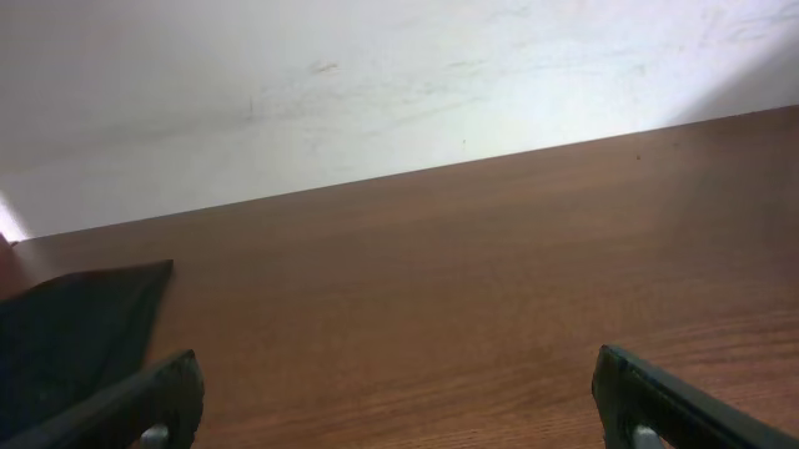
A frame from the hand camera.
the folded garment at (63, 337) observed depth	369 mm.
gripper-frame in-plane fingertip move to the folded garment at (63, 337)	Left 310 mm, down 183 mm.
